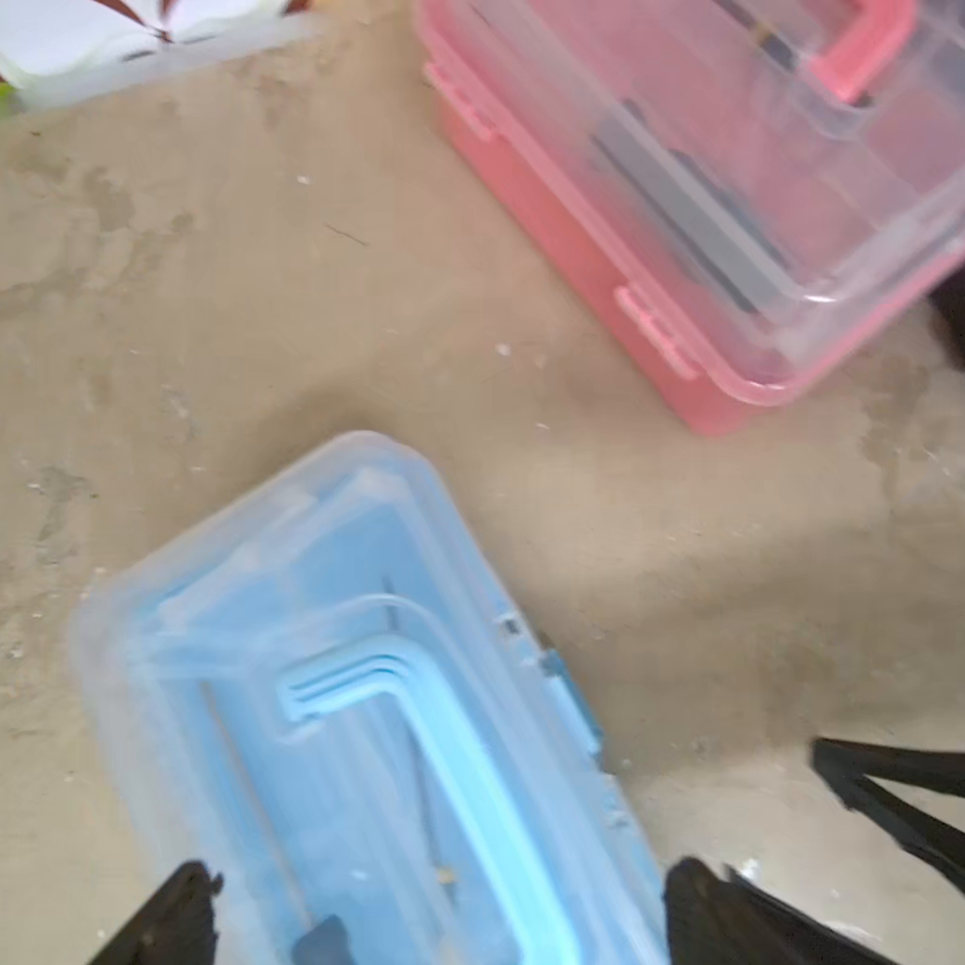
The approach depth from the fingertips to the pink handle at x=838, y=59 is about 23.8 cm.
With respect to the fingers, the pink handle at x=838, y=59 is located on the right.
